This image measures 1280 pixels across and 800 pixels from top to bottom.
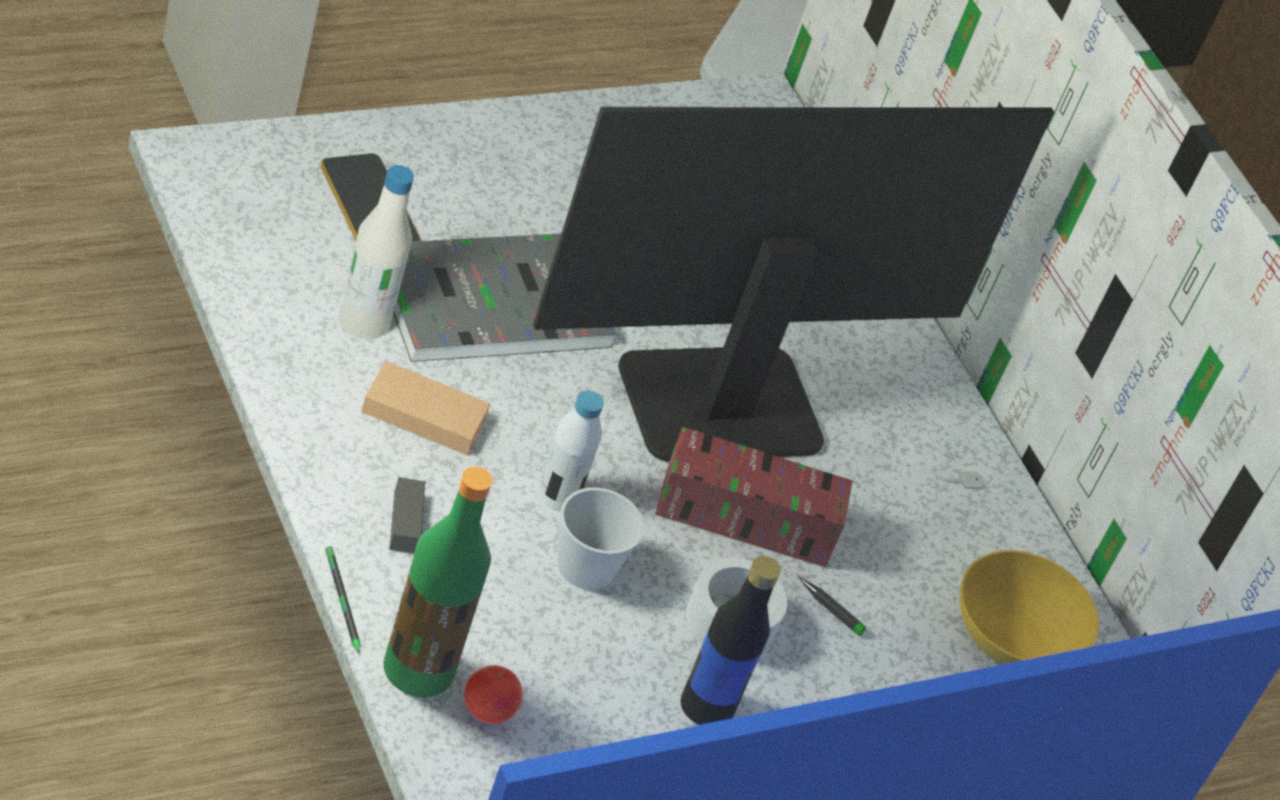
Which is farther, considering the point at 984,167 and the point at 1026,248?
the point at 1026,248

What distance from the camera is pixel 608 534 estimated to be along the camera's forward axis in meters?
3.12

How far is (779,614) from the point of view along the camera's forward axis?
3.07 m

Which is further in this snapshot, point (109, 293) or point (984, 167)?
point (109, 293)

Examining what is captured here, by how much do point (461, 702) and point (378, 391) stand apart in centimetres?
41.1

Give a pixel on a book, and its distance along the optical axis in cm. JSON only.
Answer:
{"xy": [482, 300], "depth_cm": 332.1}

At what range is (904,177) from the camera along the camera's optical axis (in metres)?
3.11

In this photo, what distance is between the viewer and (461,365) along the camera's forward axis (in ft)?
10.74

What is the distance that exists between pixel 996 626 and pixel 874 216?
479mm

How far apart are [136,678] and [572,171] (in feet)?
2.87

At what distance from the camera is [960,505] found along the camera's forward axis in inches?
130.58

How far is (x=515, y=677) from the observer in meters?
2.92

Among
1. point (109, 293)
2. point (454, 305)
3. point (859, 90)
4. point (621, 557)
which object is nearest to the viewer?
point (621, 557)

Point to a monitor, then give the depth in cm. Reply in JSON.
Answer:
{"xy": [775, 244], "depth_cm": 312.1}

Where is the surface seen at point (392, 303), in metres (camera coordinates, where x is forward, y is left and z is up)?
(3.242, 0.281, 0.109)

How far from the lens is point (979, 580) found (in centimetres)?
319.9

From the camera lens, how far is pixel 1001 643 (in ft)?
10.43

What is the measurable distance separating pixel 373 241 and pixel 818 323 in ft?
1.98

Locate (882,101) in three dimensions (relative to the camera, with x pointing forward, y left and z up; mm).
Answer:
(3587, -304, 375)
